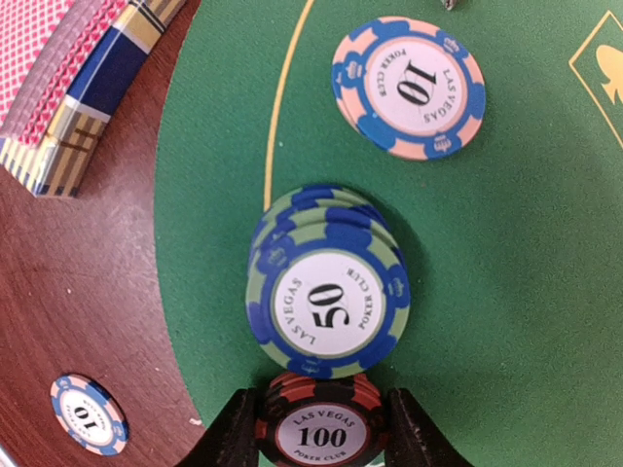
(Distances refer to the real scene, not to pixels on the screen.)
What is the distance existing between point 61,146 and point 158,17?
0.05m

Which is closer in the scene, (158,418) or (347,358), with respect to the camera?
(347,358)

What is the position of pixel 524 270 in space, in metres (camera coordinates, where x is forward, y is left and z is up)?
(0.094, -0.069, -0.013)

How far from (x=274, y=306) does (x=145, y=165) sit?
61mm

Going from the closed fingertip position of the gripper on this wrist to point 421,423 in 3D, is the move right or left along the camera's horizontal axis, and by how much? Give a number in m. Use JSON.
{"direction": "right", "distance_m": 0.025}

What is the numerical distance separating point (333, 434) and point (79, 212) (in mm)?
109

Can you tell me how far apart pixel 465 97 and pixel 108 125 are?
0.11 metres

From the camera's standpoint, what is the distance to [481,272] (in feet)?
0.31

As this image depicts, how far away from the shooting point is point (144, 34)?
0.270 ft

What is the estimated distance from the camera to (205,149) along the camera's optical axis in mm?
91

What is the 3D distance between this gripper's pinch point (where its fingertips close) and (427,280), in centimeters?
5.1

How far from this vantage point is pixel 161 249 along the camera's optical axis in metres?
0.09

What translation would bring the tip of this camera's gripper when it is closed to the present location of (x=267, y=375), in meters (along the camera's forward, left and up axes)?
(0.004, 0.017, 0.010)

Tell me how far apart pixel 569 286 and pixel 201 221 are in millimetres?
128

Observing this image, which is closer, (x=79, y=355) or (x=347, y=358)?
(x=347, y=358)

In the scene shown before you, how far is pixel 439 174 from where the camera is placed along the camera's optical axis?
9.2cm

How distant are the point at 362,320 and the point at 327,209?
0.03 meters

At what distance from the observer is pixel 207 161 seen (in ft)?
0.30

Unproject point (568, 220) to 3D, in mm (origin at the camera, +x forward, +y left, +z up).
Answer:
(93, -89, 4)

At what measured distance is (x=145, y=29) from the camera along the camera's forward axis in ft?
0.27

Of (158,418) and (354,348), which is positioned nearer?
(354,348)

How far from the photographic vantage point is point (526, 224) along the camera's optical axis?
93 millimetres

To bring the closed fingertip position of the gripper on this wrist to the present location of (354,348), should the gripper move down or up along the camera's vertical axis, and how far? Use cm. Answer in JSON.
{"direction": "up", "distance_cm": 2.6}

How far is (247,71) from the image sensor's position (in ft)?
0.29

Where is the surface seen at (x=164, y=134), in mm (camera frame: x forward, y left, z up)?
(91, 46, 29)
